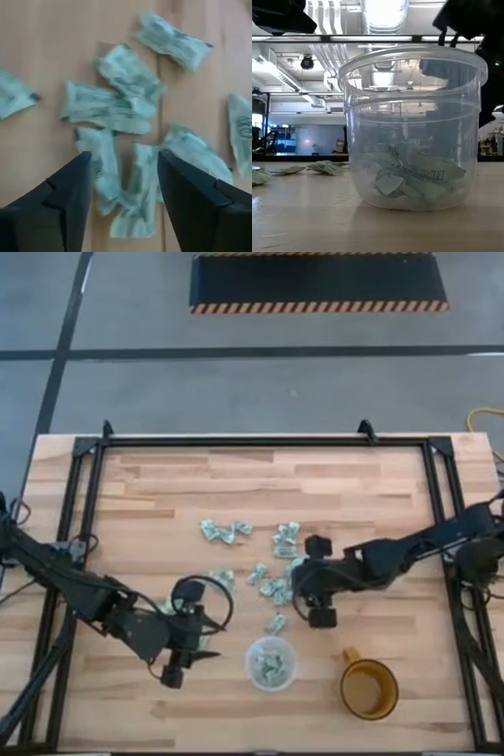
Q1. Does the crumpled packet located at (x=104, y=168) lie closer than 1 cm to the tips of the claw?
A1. no

